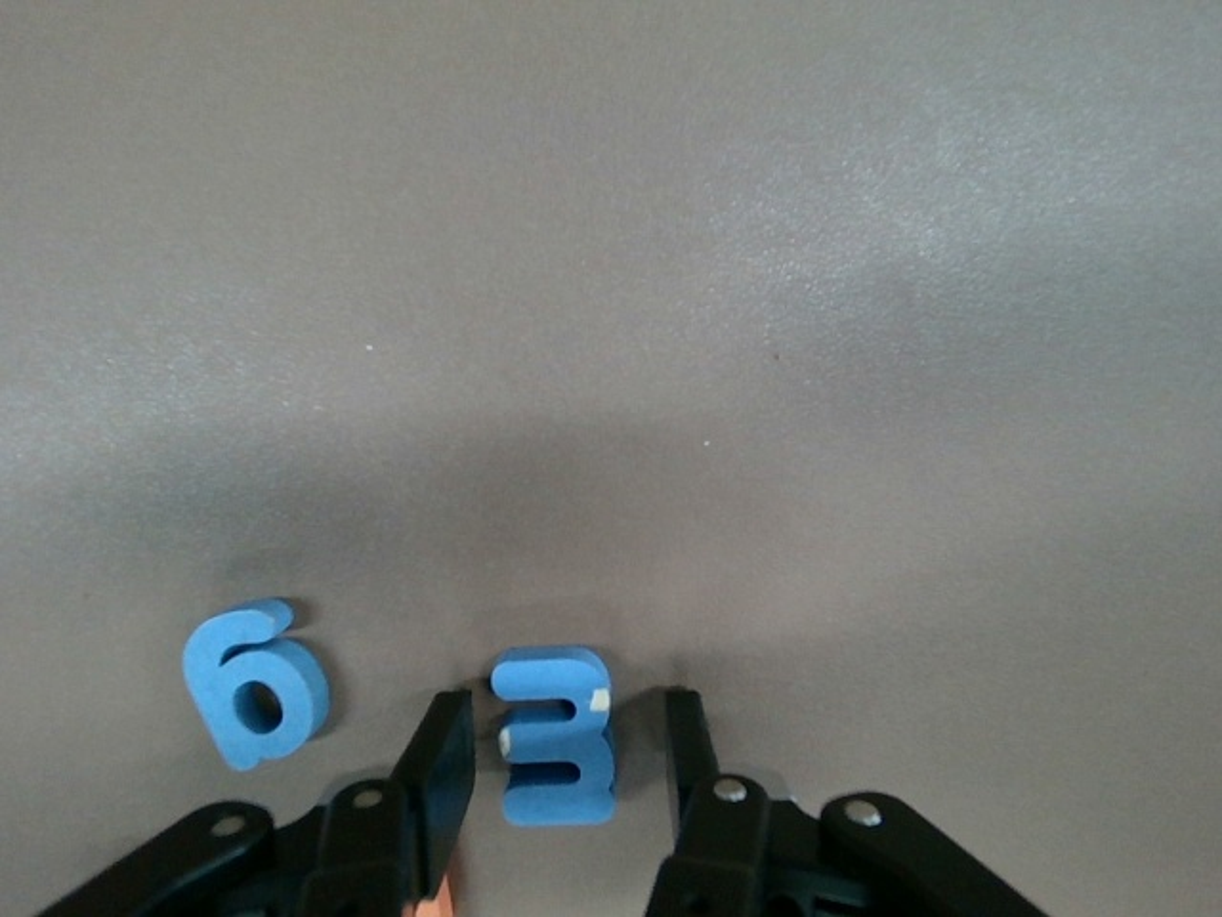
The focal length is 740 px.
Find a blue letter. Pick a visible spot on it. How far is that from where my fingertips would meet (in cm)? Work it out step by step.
Where the fingertips would meet: at (566, 730), depth ≈ 16.4 cm
Blue letter: at (256, 686), depth ≈ 15.8 cm
Forward = object depth - fingertip depth = 15.8 - 16.4 = -0.6 cm
Right of the fingertips ≈ -6.6 cm
Down from the fingertips ≈ -1.1 cm
Total distance = √(forward² + right² + down²) = √((-0.6)² + (-6.6)² + (-1.1)²) = 6.7 cm
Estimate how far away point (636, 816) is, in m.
0.16
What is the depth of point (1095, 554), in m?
0.15
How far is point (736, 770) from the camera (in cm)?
15.9
